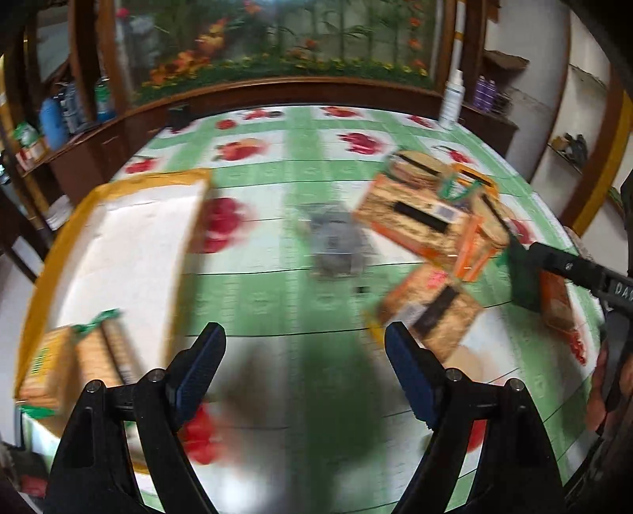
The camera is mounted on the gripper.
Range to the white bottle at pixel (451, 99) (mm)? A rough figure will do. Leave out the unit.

418

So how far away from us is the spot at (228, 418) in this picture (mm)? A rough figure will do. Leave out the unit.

128

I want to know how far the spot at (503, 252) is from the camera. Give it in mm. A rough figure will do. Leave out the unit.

207

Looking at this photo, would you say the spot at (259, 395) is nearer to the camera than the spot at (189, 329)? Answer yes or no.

Yes

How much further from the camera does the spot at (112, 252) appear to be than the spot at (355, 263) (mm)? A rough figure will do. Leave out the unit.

36

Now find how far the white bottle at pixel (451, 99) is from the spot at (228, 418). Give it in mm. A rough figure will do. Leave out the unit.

702

